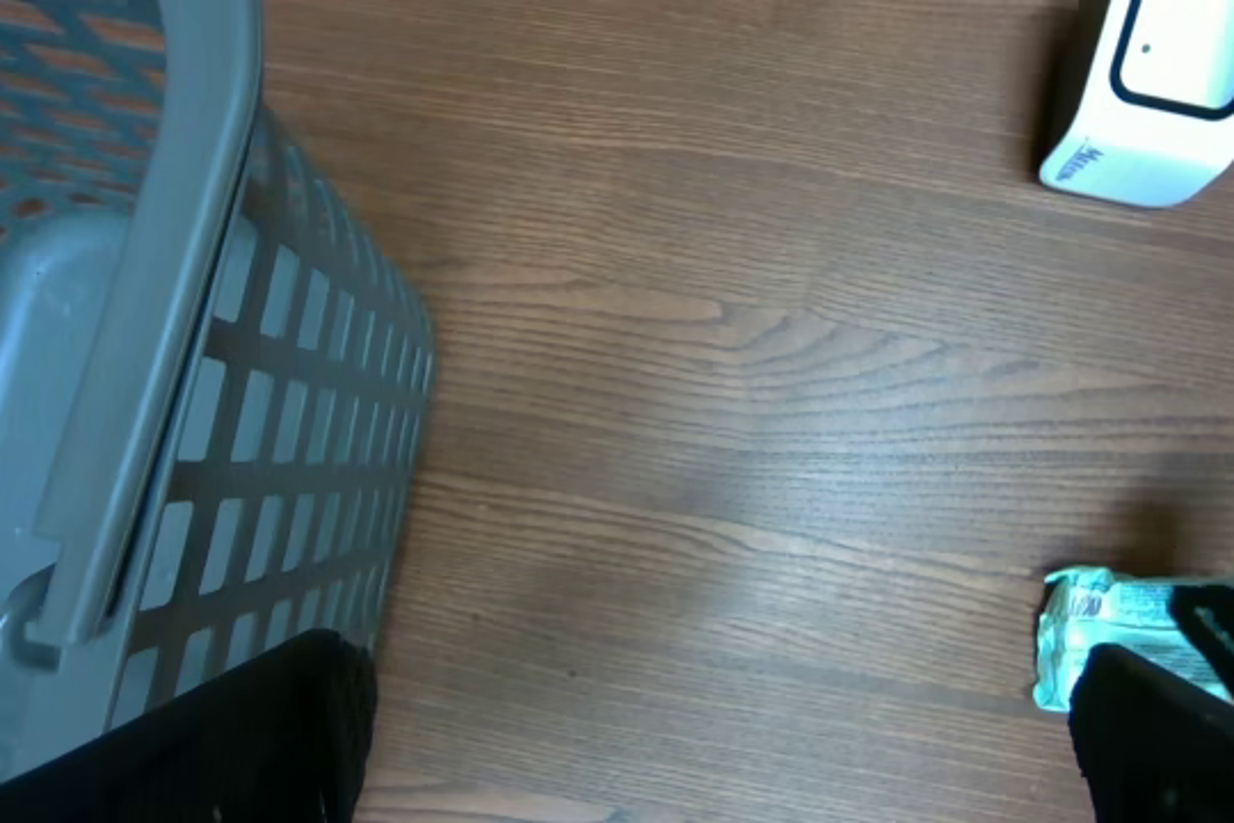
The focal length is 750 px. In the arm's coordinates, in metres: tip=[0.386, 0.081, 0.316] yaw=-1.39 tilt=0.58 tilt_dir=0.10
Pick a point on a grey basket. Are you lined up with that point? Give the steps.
Grey basket: pixel (161, 339)
Going straight down, the gripper lands at: (687, 542)
Error right in the picture ≈ -0.100 m
Error up in the picture ≈ 0.051 m
Picture right, in the arm's axes = (cos(yaw), sin(yaw)) = (cos(-1.39), sin(-1.39)) = (0.180, -0.984)
Picture up, in the arm's axes = (-sin(yaw), cos(yaw)) = (0.984, 0.180)
Move = error right × picture right + error up × picture up = -0.100 × (0.180, -0.984) + 0.051 × (0.984, 0.180) = (0.032, 0.108) m
Target = tip + move = (0.386, 0.081) + (0.032, 0.108) = (0.418, 0.189) m
Distance to move = √(0.032² + 0.108²) = 0.113 m
Lined up (within 0.02 m)? 0.113 ≥ 0.02, so no
